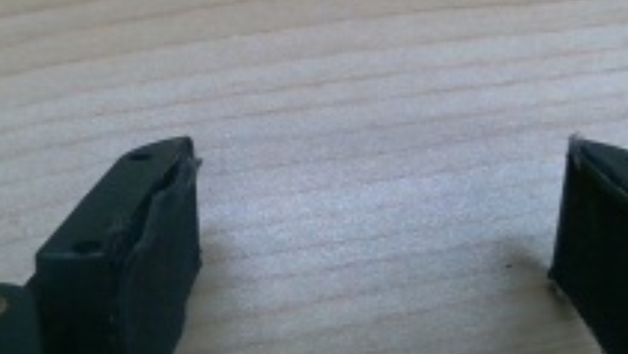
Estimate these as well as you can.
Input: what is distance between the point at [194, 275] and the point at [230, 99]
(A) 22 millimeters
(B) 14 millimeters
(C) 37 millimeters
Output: (C) 37 millimeters
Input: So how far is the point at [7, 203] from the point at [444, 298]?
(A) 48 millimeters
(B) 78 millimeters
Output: (B) 78 millimeters
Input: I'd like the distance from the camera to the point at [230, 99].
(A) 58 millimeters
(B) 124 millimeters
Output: (B) 124 millimeters
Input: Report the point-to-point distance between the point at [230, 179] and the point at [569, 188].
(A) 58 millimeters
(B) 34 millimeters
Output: (A) 58 millimeters
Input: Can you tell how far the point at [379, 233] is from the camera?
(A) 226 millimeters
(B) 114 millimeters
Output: (B) 114 millimeters
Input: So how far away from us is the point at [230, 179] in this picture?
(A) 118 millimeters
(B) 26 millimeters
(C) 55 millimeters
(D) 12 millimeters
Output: (A) 118 millimeters
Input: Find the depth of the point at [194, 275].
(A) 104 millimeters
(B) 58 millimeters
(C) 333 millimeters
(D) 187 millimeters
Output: (A) 104 millimeters
